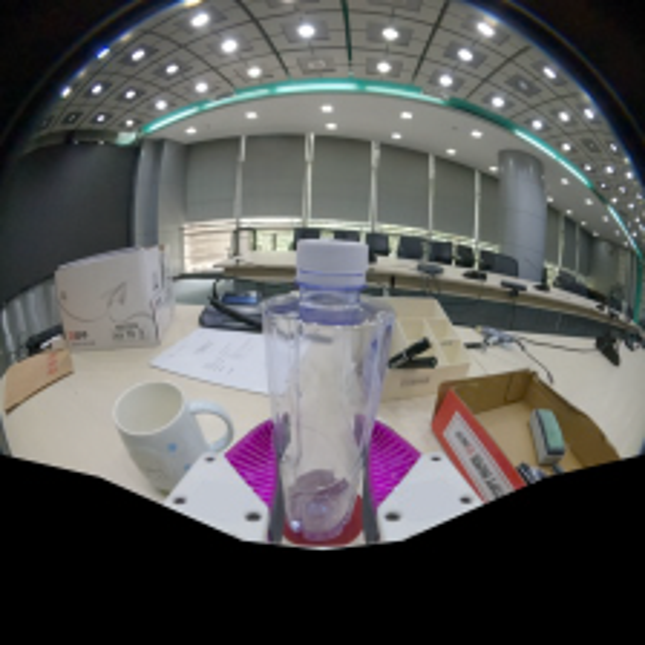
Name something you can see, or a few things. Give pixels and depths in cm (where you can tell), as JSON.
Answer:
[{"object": "white mug", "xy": [165, 436], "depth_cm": 15.9}, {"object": "red-edged card", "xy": [476, 456], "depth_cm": 20.8}, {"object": "papers", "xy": [226, 358], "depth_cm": 46.3}, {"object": "table", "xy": [87, 404]}, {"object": "clear plastic water bottle", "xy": [326, 375]}]

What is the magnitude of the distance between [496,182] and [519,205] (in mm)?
2608

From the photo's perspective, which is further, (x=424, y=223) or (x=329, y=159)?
(x=424, y=223)

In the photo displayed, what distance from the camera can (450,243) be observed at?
4541mm

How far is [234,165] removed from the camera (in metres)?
4.122

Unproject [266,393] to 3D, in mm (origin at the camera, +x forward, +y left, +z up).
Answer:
(377, 90, -113)

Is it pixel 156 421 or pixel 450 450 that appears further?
pixel 450 450

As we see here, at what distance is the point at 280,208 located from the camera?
15.048 feet

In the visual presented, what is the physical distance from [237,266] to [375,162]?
4279 mm

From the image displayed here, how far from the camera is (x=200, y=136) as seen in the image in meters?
3.453

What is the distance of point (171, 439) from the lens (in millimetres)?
163

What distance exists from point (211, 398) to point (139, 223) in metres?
4.537

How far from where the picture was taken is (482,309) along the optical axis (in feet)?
10.188

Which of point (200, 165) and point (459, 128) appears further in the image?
point (200, 165)

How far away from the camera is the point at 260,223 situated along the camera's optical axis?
4.638 meters

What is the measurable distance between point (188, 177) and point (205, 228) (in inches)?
50.91

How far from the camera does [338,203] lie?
183.34 inches

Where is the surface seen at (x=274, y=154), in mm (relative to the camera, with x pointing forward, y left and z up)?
(4149, 981, 3341)
